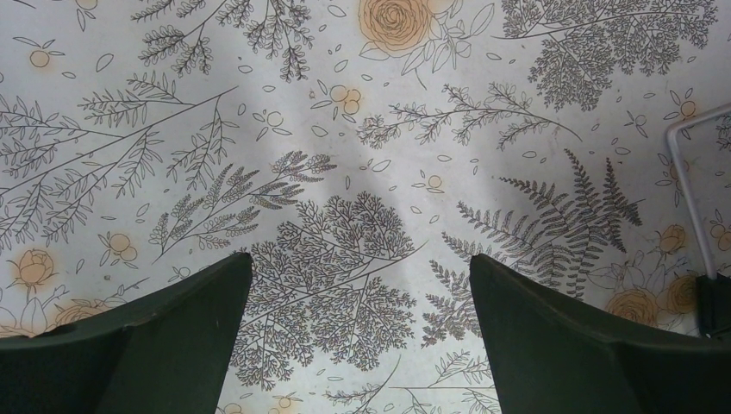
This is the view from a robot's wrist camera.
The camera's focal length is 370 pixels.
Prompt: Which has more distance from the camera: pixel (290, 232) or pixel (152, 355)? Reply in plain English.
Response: In terms of distance to the camera, between pixel (152, 355) and pixel (290, 232) the larger belongs to pixel (290, 232).

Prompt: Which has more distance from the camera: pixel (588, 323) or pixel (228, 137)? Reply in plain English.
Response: In terms of distance to the camera, between pixel (228, 137) and pixel (588, 323) the larger belongs to pixel (228, 137).

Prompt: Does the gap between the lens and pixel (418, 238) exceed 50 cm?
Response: No.

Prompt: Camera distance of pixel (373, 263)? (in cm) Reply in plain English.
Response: Pixel (373, 263) lies at roughly 21.3 cm from the camera.

